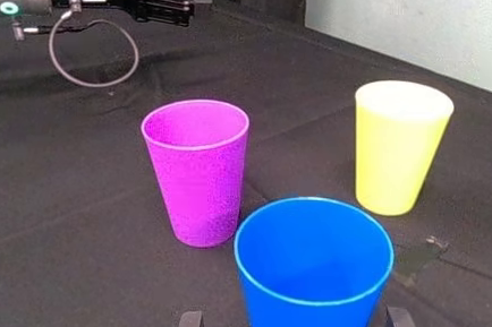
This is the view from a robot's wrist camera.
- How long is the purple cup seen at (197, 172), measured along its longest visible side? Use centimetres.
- close to 9.6cm
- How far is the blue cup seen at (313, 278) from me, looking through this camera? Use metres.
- The camera is 0.230m from the blue cup seen at (313, 278).
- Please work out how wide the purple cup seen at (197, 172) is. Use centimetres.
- I'd put it at 5.5cm.
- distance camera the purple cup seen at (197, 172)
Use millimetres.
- It's about 252mm away.
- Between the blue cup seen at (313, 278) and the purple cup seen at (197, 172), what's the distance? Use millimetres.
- It comes to 87mm.
